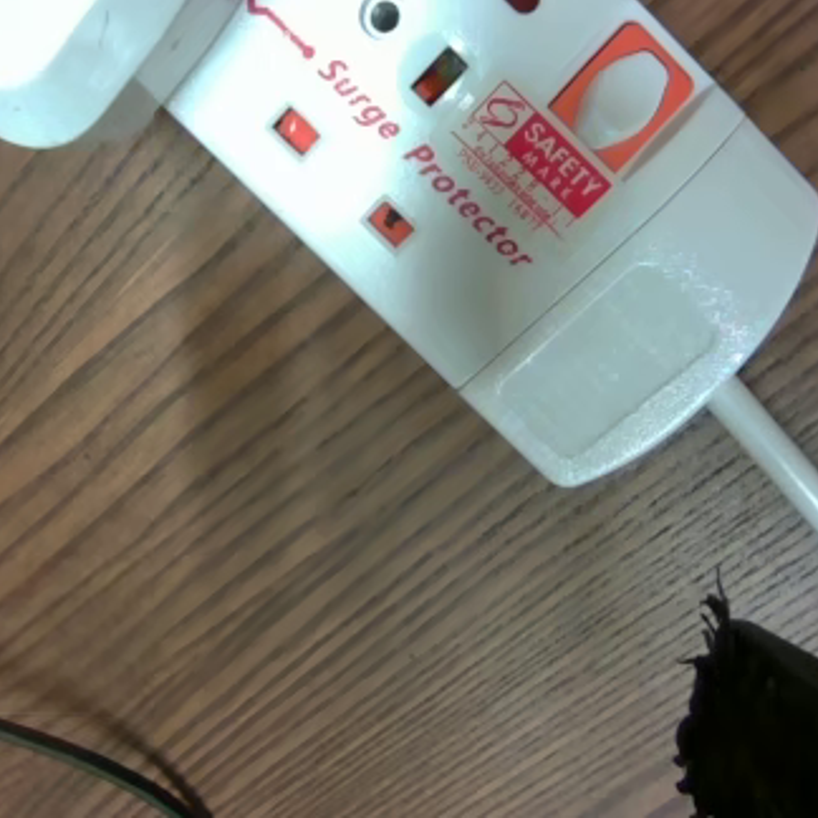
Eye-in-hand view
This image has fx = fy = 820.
The planar move that aligns the end effector with the white plug at 23,13 is 1 inch to the left and 3 inches up.
The gap from the gripper tips to the socket at 518,165 is around 3 inches.
The range from the camera to the white plug at 23,13 is 4 inches.
